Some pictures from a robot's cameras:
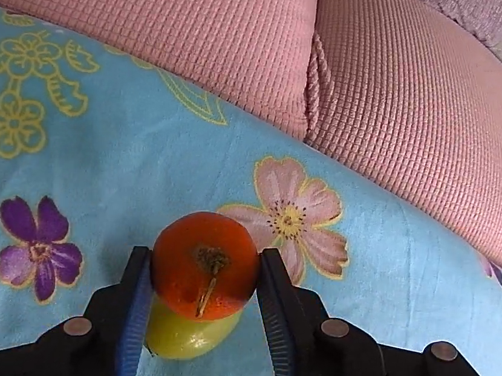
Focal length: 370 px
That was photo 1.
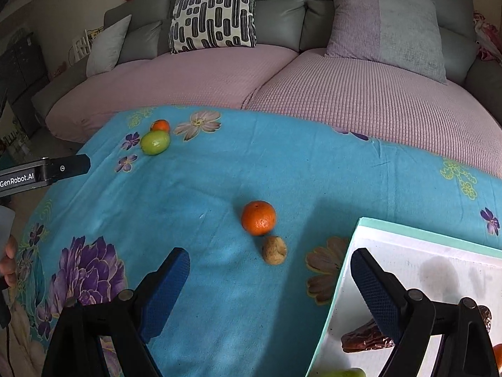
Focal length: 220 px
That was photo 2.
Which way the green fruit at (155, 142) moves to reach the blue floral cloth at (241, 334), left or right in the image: right.
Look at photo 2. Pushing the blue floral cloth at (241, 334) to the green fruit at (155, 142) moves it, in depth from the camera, farther
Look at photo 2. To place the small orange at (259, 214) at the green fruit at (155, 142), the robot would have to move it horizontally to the left in the image.
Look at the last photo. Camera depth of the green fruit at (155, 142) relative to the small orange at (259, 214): farther.
